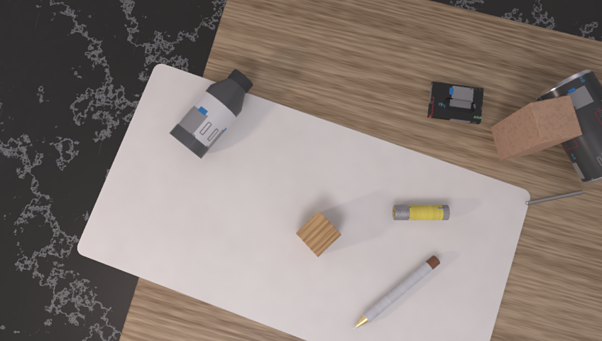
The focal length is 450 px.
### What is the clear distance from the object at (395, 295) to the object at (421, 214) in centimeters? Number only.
4.2

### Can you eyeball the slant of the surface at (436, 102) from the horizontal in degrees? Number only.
0

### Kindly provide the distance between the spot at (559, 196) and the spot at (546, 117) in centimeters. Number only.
13.6

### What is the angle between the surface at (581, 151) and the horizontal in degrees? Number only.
66

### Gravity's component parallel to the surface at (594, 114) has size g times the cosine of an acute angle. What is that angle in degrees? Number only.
77

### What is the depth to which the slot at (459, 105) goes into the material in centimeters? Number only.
0.5

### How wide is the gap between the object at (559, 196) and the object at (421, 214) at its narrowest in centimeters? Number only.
9.8

